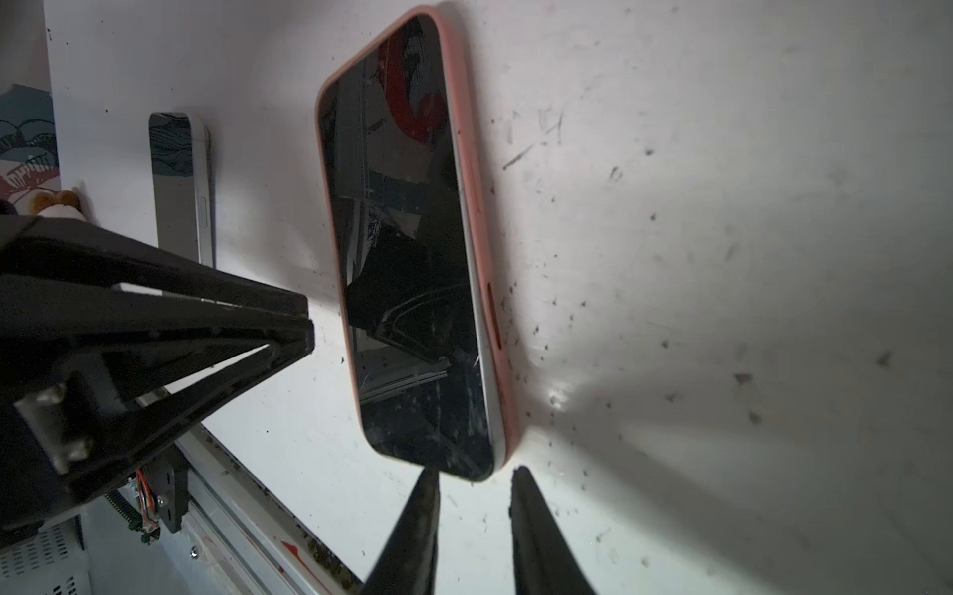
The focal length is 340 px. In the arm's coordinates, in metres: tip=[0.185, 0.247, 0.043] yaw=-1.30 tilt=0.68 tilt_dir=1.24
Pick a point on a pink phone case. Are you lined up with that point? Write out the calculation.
Pink phone case: at (451, 38)
Where the gripper would land if lowered vertically: (509, 444)
Offset right in the picture ≈ -0.018 m
Offset up in the picture ≈ 0.123 m
Picture right, in the arm's axes = (cos(yaw), sin(yaw)) = (cos(-1.30), sin(-1.30)) = (0.267, -0.964)
Picture up, in the arm's axes = (-sin(yaw), cos(yaw)) = (0.964, 0.267)
Move = offset right × picture right + offset up × picture up = -0.018 × (0.267, -0.964) + 0.123 × (0.964, 0.267) = (0.114, 0.050) m
Goal = tip + move = (0.185, 0.247) + (0.114, 0.050) = (0.299, 0.297) m
Distance to move = √(0.114² + 0.050²) = 0.124 m
Lined up (within 0.02 m)? 0.124 ≥ 0.02, so no
